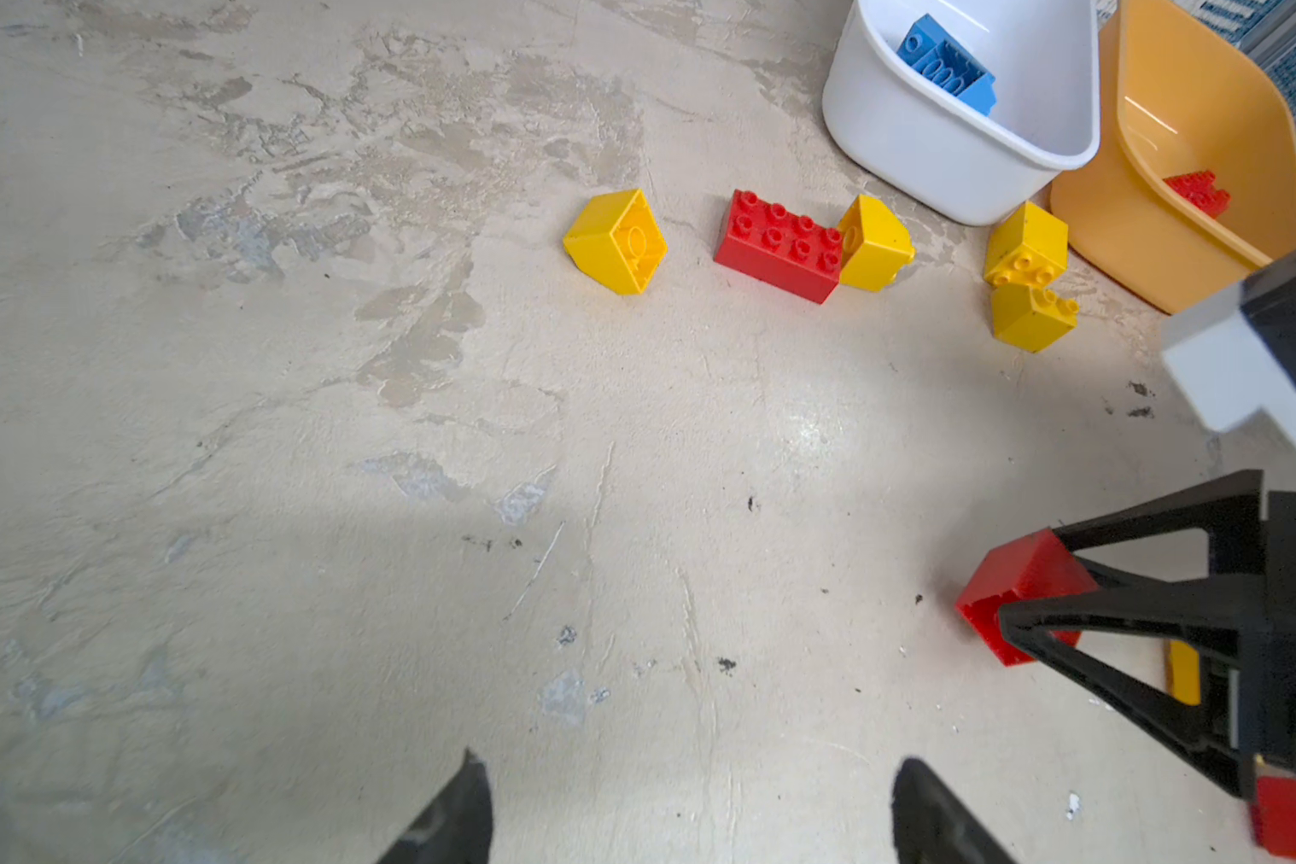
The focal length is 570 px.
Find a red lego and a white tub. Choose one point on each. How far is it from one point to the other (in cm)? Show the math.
Red lego: at (778, 248), depth ~ 29.1 cm
White tub: at (1017, 9), depth ~ 44.7 cm
Difference across the image ~ 30.9 cm
Depth difference = 44.7 - 29.1 = 15.6 cm
Distance = sqrt(difference across the image**2 + depth difference**2) = sqrt(30.9**2 + 15.6**2) = 34.6 cm
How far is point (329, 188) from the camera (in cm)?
25.0
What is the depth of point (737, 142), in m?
0.339
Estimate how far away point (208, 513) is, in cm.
19.3
